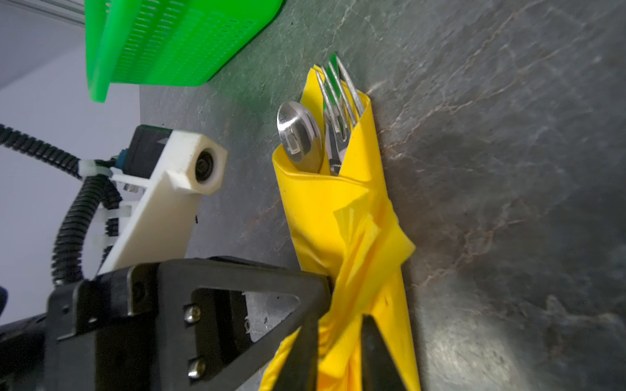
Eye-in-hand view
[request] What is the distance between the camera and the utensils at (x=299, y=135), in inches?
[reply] Somewhere near 6.2 in.
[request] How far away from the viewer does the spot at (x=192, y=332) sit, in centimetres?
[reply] Somewhere near 13.0 cm.
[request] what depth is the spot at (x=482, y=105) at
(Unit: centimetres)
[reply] About 9.7 cm from the camera.
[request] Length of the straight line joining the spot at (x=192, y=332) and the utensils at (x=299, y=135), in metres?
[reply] approx 0.106 m
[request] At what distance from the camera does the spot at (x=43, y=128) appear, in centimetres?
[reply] It's roughly 55.0 cm from the lens.
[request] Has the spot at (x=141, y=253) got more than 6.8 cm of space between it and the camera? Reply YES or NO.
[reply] YES
